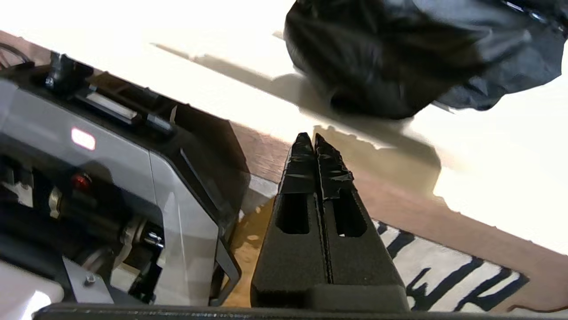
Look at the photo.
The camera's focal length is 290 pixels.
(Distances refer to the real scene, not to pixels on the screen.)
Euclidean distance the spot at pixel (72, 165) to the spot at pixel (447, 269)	0.842 metres
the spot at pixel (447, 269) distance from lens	0.730 metres
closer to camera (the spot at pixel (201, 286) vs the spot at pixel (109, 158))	The spot at pixel (109, 158)
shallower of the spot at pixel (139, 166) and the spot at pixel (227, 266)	The spot at pixel (139, 166)
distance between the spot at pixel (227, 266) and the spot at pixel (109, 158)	0.273 metres
